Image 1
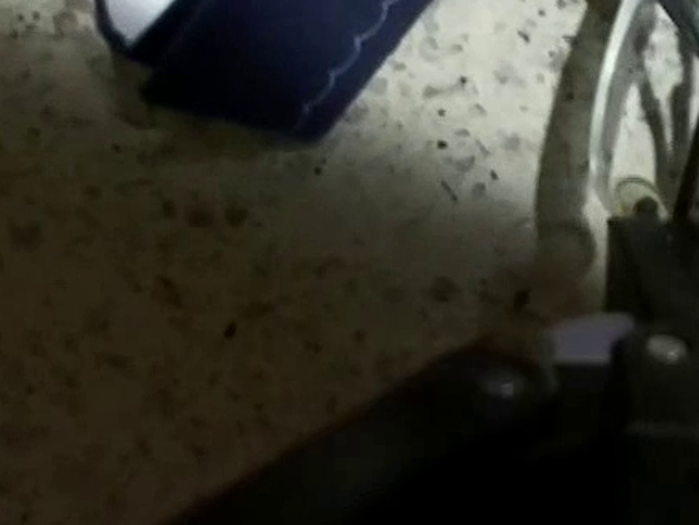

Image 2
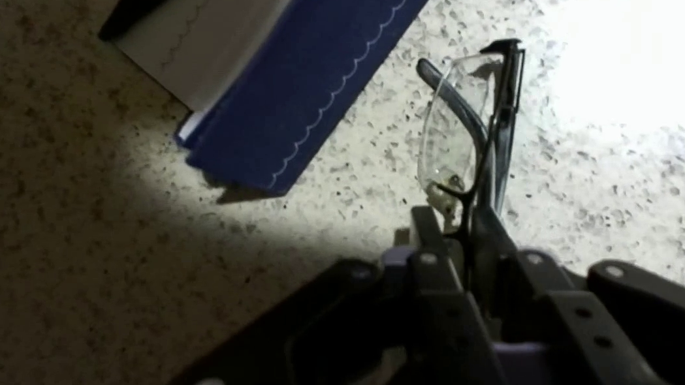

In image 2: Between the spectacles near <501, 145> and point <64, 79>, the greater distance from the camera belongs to point <64, 79>.
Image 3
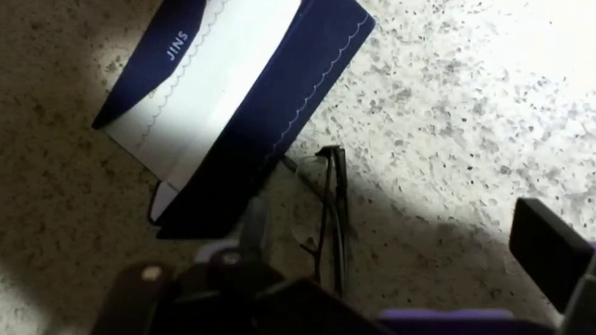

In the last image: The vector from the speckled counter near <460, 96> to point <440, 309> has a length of 12.3cm.
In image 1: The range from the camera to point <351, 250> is 24.0cm.
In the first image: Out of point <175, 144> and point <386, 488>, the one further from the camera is point <175, 144>.
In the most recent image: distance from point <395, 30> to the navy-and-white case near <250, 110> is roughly 9.8cm
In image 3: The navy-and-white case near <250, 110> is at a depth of 22.8cm.
